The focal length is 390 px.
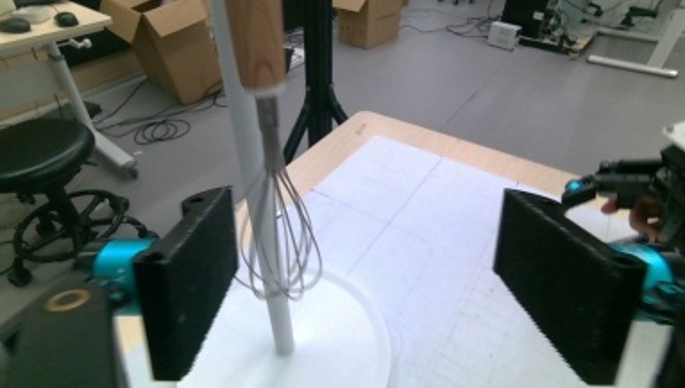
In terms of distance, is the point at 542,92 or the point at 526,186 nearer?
the point at 526,186

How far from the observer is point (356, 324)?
40.3cm

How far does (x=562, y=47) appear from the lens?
286.4 cm

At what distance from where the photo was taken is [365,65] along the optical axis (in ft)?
8.794

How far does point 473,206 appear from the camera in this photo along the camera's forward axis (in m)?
0.571

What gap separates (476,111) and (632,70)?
1358 mm

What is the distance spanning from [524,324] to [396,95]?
2.033 metres

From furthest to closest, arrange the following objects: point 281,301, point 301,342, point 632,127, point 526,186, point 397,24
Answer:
1. point 397,24
2. point 632,127
3. point 526,186
4. point 301,342
5. point 281,301

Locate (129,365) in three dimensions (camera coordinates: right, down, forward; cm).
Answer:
(-20.7, 16.7, 36.9)

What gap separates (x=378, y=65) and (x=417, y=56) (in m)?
0.348

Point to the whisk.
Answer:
[285, 236]

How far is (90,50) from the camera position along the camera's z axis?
2.226m

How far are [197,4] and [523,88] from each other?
1.924m

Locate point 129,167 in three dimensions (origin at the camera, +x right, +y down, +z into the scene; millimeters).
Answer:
(-900, -114, 1606)

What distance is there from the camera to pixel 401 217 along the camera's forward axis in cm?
54.9

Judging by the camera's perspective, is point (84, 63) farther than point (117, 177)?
Yes

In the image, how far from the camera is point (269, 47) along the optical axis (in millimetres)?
168

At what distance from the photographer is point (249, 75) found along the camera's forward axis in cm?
17.4
